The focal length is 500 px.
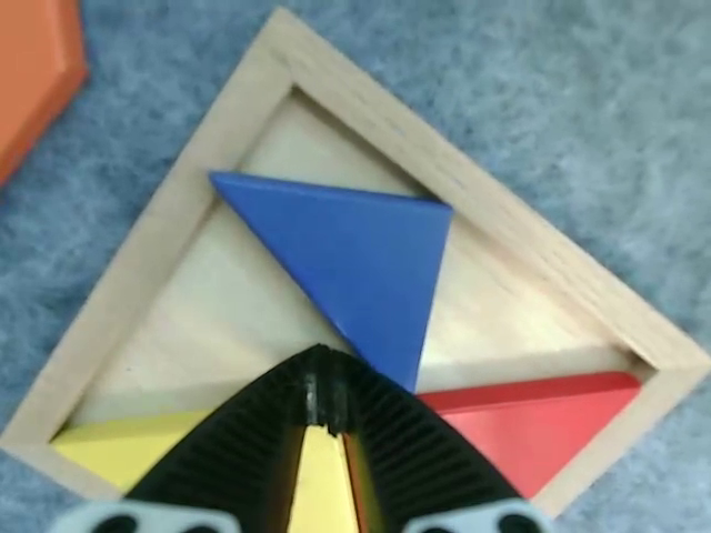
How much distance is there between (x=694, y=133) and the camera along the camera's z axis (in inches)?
3.83

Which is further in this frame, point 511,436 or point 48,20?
point 511,436

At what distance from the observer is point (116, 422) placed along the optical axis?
12.2 cm

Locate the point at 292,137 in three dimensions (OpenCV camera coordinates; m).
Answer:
(-0.015, -0.026, 0.100)

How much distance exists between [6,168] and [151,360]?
50 millimetres

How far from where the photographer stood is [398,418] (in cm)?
9.8

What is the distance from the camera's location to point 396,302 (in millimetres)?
110

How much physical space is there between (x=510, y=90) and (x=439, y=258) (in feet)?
0.116

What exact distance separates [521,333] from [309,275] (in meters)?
0.050

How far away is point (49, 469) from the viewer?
12.1 centimetres

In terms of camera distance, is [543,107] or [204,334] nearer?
[543,107]

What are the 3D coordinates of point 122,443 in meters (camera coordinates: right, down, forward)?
(-0.058, 0.041, 0.118)

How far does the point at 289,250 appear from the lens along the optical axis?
0.105 m

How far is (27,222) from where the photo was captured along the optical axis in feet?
0.335

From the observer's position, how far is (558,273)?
10.6 centimetres

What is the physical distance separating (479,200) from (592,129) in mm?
25

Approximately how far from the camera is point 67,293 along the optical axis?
10.8 cm

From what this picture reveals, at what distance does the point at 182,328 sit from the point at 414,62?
0.251 feet

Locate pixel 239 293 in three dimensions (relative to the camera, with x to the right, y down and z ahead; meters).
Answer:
(-0.029, 0.006, 0.114)
